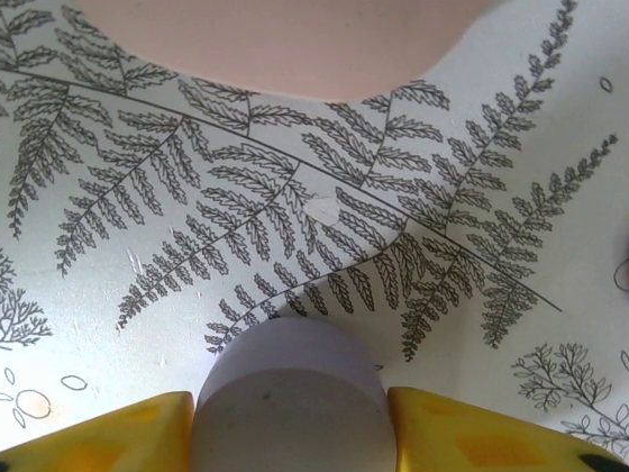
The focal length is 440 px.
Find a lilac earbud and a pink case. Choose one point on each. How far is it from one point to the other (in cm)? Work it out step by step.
Lilac earbud: at (288, 424), depth: about 7.7 cm
Pink case: at (273, 30), depth: about 5.7 cm
Difference in the image plane: about 6.0 cm
Depth difference = 7.7 - 5.7 = 2.0 cm
Distance = sqrt(difference in the image plane^2 + depth difference^2) = sqrt(6.0^2 + 2.0^2) = 6.3 cm
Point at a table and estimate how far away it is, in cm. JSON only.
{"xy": [91, 255], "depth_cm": 9.7}
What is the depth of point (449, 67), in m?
0.081
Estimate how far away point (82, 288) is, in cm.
10.0
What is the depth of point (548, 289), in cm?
9.4
